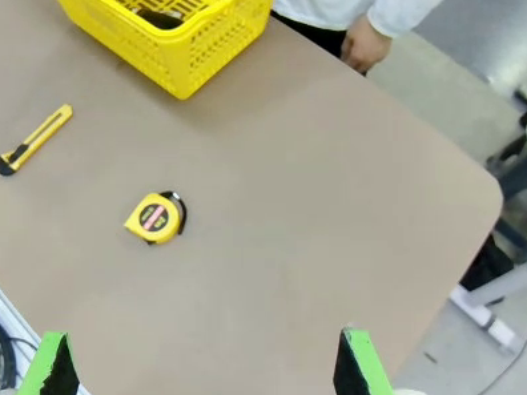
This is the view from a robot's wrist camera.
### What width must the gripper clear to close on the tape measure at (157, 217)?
0.066 m

